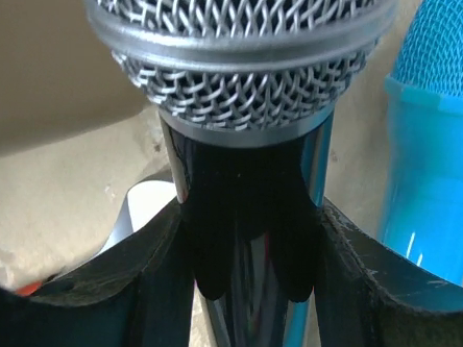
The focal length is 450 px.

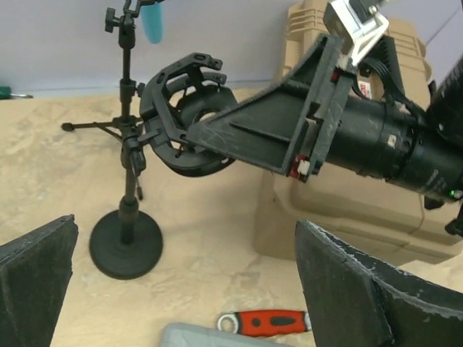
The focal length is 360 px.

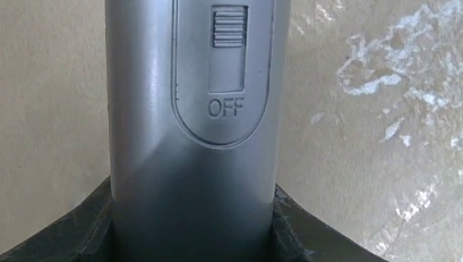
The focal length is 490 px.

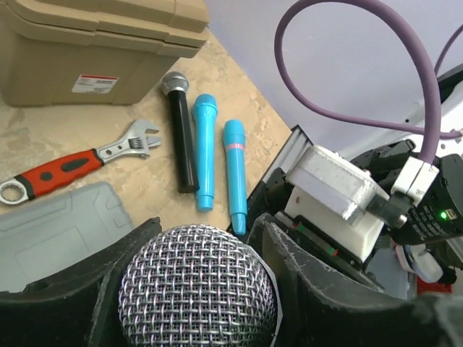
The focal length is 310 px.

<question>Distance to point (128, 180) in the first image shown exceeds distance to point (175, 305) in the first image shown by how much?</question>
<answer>13.6cm.</answer>
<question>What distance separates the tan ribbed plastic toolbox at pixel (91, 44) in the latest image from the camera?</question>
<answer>33.1cm.</answer>
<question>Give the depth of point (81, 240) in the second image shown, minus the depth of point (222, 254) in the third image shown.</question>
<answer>43.2cm.</answer>
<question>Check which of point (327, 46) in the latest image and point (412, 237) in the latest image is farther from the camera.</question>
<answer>Point (327, 46) in the latest image.</answer>
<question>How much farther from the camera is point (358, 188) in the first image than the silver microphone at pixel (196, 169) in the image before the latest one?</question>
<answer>10.6cm.</answer>
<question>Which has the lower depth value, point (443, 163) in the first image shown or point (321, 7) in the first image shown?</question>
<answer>Point (321, 7) in the first image shown.</answer>
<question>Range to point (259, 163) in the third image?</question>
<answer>8.8cm.</answer>
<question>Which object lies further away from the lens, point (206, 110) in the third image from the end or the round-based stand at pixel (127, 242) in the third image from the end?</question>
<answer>The round-based stand at pixel (127, 242) in the third image from the end.</answer>
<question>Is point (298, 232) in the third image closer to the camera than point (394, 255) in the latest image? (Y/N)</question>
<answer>Y.</answer>
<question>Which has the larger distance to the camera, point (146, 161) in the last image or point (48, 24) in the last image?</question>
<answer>Point (146, 161) in the last image.</answer>
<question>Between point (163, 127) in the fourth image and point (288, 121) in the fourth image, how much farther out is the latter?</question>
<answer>29.4cm.</answer>
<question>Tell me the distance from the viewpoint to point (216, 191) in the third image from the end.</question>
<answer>62.6cm.</answer>
